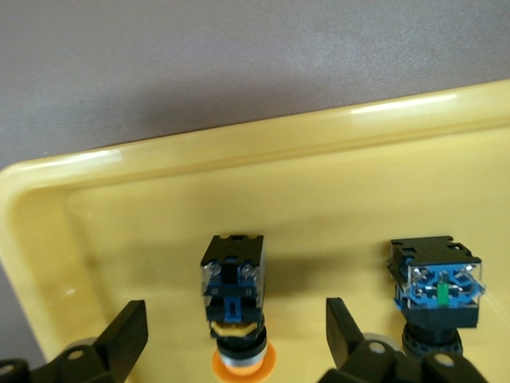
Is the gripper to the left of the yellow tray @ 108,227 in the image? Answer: no
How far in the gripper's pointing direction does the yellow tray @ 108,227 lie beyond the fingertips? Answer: Roughly 2.8cm.
